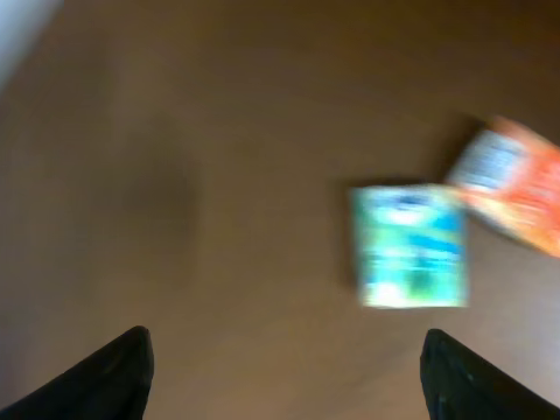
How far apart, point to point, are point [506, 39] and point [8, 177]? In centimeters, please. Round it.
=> 39 centimeters.
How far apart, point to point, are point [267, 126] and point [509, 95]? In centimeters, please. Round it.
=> 16 centimeters.
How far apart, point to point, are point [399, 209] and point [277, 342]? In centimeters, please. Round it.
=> 12 centimeters.
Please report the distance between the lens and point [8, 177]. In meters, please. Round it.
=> 0.32 meters.
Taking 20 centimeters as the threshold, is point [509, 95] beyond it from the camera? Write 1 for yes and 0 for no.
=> 1
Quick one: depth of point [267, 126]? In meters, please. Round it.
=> 0.27 meters.
